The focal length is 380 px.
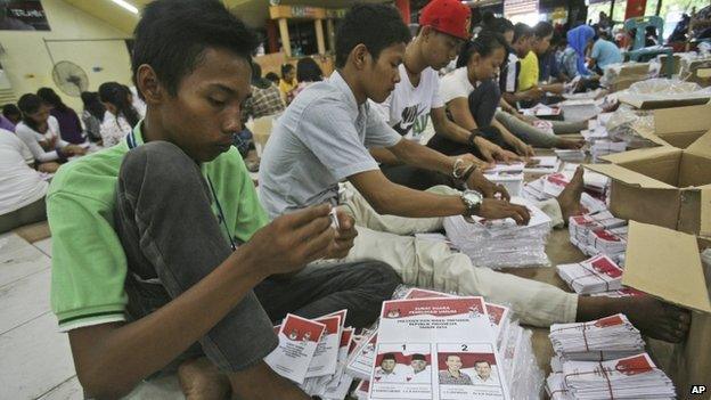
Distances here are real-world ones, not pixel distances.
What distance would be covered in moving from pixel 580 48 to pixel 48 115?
7.34 m

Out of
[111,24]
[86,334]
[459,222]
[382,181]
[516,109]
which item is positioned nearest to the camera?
[86,334]

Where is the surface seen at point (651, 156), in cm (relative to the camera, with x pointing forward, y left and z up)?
(144, -114, 17)

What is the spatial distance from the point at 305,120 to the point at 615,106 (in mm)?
2850

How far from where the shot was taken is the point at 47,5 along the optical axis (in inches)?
315

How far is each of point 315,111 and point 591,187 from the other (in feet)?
5.32

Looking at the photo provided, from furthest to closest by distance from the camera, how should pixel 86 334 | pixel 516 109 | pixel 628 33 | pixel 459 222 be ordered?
pixel 628 33 > pixel 516 109 > pixel 459 222 > pixel 86 334

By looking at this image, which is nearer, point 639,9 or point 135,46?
point 135,46

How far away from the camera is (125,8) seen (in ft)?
28.7

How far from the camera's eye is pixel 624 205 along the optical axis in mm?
1357

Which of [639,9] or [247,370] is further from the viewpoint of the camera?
[639,9]

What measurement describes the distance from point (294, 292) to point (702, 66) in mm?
3710

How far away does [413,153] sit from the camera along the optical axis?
6.10 ft

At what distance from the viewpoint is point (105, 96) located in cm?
405

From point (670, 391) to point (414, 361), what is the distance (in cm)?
56

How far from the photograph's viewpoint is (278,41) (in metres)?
12.1

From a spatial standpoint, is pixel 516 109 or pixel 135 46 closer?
pixel 135 46

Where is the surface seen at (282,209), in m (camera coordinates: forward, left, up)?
(1.43, 0.28, -0.03)

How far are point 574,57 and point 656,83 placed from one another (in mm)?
4062

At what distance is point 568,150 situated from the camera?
2795mm

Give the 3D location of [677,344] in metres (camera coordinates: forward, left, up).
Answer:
(0.94, -0.81, -0.36)

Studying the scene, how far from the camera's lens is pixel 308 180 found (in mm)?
1407

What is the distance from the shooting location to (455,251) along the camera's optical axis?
64.6 inches
